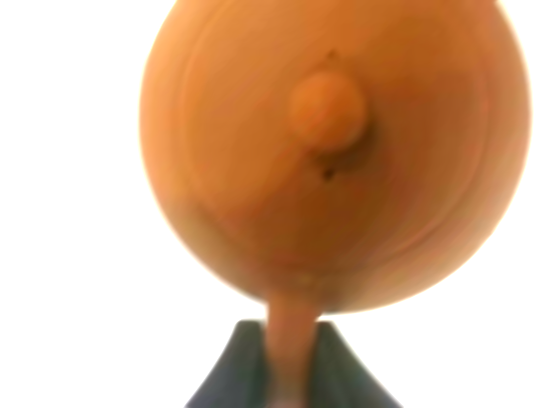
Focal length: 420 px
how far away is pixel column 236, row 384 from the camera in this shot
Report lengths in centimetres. ~8.1 centimetres
